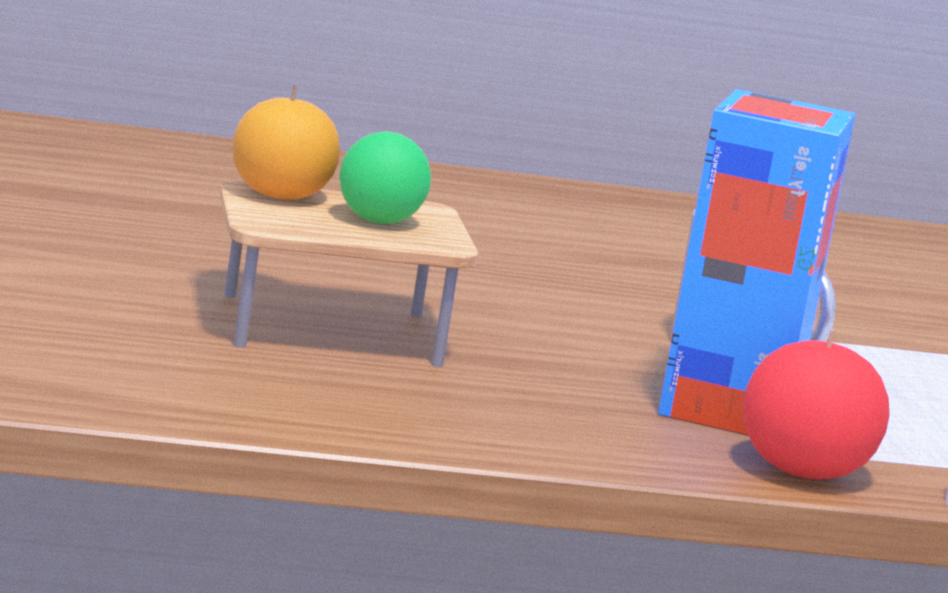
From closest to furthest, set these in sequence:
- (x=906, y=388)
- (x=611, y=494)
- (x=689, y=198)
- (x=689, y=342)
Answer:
(x=611, y=494) < (x=689, y=342) < (x=906, y=388) < (x=689, y=198)

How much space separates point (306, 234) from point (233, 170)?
1.424 ft

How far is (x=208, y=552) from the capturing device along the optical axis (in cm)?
216.4

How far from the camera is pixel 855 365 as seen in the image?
1.45 meters

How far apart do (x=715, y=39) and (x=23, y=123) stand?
559 millimetres

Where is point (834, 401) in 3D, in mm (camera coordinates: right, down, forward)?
(202, 59, 1435)

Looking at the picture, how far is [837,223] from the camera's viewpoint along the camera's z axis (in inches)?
82.59

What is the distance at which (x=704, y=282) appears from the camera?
1519 mm

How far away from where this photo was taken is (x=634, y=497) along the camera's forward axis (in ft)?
4.66

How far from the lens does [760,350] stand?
1.52 metres

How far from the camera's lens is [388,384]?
5.003ft

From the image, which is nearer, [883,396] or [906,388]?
[883,396]

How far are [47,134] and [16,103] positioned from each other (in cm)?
6.9

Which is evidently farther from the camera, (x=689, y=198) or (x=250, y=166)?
(x=689, y=198)

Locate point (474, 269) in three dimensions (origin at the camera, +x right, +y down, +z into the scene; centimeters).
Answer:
(0.0, -1.9, 179.6)

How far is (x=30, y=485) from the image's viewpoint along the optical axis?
2.13 metres

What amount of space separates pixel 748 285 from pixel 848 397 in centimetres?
10.9
